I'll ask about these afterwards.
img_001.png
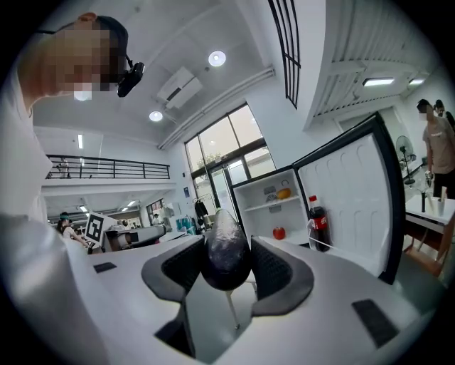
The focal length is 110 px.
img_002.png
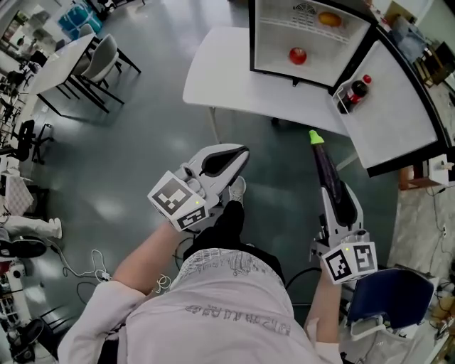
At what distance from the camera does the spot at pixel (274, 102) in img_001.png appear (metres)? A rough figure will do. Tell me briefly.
Maybe 2.9 meters.

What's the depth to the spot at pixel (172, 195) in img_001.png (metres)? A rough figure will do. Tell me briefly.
Approximately 5.0 meters.

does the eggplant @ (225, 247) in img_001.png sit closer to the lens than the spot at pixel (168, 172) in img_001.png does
yes

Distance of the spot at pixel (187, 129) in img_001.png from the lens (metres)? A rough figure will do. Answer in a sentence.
I'd say 4.4 meters.

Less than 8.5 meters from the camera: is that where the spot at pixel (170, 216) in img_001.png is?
yes

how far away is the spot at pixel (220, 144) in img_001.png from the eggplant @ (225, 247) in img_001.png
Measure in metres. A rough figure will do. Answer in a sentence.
It's about 4.4 meters.

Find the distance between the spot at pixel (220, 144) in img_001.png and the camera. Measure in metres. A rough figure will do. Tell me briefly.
4.2 meters or so.

